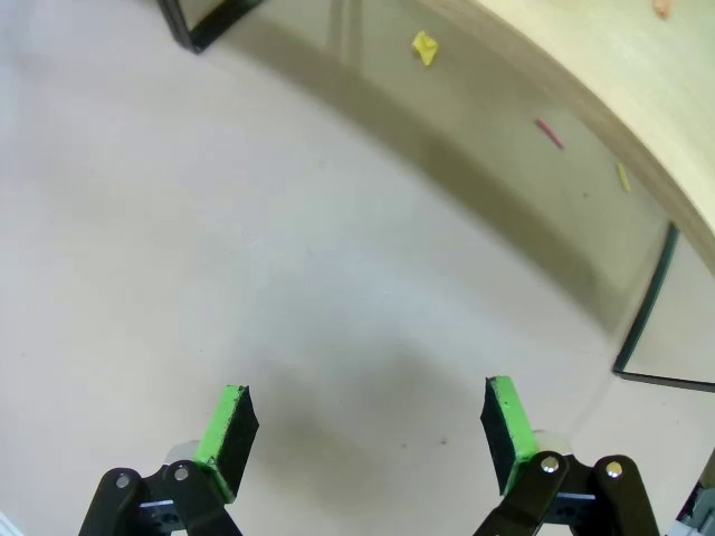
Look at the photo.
**Question:** Tell me the distance from the camera to the spot at <69, 457>. Answer in centimetres.
**Answer:** Approx. 21.3 cm

**Question:** Is it more than 4 cm from the camera to the spot at <696, 225>?
**Answer:** Yes

**Question:** I'm trying to tell which is farther from the camera, the spot at <427, 17> or the spot at <651, 170>.
**Answer:** The spot at <427, 17>

**Question:** Along the viewing direction, how far away is the spot at <642, 223>? Answer in centimetres.
**Answer:** Approx. 27.4 cm

**Question:** How far does the camera sit from the spot at <324, 76>? Answer in centimetres.
**Answer:** Approx. 25.7 cm

**Question:** Estimate the distance from the camera to the spot at <261, 389>. Answer in centimetres.
**Answer:** Approx. 23.4 cm

**Question:** Measure how far the spot at <427, 17> and the spot at <261, 389> are from each other. Answer in centimetres.
**Answer:** Approx. 29.8 cm

